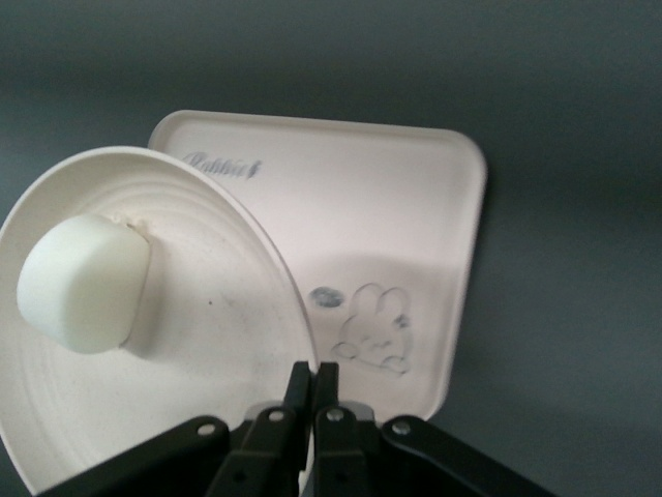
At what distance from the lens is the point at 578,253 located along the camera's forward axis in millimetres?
274

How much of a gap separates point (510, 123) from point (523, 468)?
24.5 cm

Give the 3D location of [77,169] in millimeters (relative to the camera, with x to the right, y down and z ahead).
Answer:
(-143, -45, 221)

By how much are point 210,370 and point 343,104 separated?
0.766ft

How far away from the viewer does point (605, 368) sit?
10.39 inches

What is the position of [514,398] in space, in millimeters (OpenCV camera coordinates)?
(127, 104, 280)

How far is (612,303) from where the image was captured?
26.5cm

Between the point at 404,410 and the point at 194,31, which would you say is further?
the point at 194,31

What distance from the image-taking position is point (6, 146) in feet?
1.53

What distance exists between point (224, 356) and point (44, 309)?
0.302 feet

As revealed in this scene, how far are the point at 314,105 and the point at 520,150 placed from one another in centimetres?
17.0

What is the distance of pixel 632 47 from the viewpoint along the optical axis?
272 millimetres

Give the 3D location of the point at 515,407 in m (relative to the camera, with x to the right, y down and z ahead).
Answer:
(0.128, 0.111, 0.279)

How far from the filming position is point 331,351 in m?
0.32

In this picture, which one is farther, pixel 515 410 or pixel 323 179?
pixel 323 179

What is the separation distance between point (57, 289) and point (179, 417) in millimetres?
101

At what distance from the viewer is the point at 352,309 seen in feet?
1.04

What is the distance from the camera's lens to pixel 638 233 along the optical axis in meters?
0.26

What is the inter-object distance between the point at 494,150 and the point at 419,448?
250 mm

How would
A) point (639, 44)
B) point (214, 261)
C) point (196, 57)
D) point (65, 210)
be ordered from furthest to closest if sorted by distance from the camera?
point (196, 57) → point (639, 44) → point (65, 210) → point (214, 261)

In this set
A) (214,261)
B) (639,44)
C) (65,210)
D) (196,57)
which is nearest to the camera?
(214,261)

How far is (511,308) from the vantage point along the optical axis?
28.5 cm

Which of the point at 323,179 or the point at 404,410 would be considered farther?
the point at 323,179
